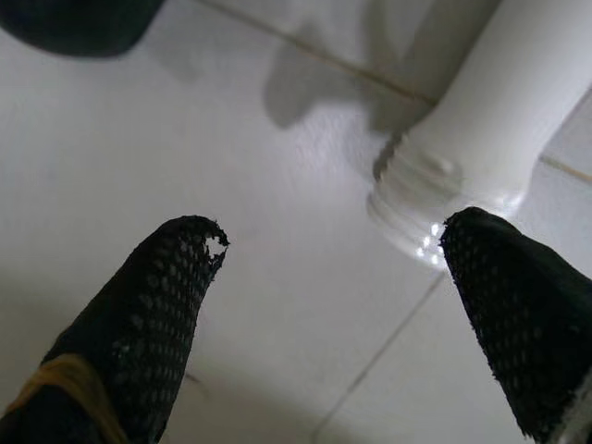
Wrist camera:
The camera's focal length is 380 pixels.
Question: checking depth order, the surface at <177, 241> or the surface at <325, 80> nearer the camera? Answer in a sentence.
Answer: The surface at <177, 241> is the nearer one.

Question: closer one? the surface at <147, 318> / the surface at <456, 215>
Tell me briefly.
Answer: Closer: the surface at <147, 318>

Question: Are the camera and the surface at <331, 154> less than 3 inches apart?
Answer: No

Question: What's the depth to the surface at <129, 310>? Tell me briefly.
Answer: 2.5 inches, roughly.

